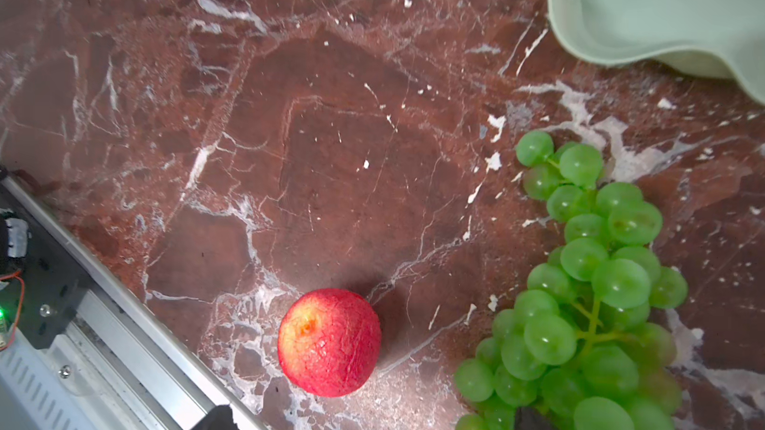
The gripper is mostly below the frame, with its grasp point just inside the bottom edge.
What is the separation between the fingertips and the fruit bowl at (727, 16)? ~26.8 cm
